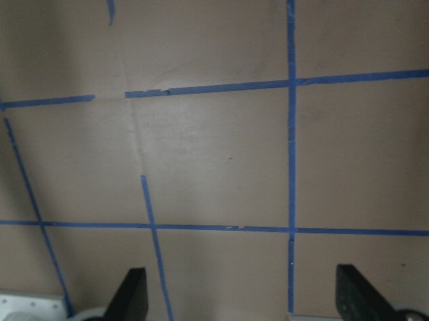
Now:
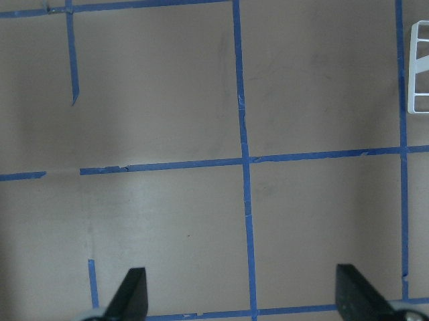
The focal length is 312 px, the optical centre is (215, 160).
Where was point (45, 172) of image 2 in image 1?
[94, 96]
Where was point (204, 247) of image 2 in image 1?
[245, 169]
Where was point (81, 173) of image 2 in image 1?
[126, 96]
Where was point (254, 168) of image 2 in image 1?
[301, 92]
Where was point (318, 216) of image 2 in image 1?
[369, 144]
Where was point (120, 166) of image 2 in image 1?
[162, 90]
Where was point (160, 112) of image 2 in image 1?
[199, 29]
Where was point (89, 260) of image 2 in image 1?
[141, 176]
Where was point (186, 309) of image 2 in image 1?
[228, 222]
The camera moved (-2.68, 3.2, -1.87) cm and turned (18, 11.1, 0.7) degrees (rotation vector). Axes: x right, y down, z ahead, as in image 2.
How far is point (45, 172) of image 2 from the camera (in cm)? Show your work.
In image 1: (94, 96)
Lens distortion: small
With the camera's turn undone = (94, 96) rotated by (-18, -11.1, -0.7) degrees = (20, 196)
Parallax in x = 20 − 45 = -25 px
Pixels from centre = 20 − 215 = -195 px
Depth = (focal length × move right − pixels from centre × move ahead) / parallax = (312 × (-2.68) − (-195) × (-1.87)) / (-25) = (-836.16 − 364.65) / (-25) = -1200.81 / (-25) = 48.0 cm
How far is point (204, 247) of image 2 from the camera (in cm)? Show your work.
In image 1: (245, 169)
Lens distortion: small
With the camera's turn undone = (245, 169) rotated by (-18, -11.1, -0.7) degrees = (185, 272)
Parallax in y = 272 − 247 = 25 px
Pixels from centre = 272 − 160 = 112 px
Depth = (focal length × move down − pixels from centre × move ahead) / parallax = (312 × 3.2 − 112 × (-1.87)) / 25 = (998.4 − (-209.44)) / 25 = 1207.84 / 25 = 48.3 cm
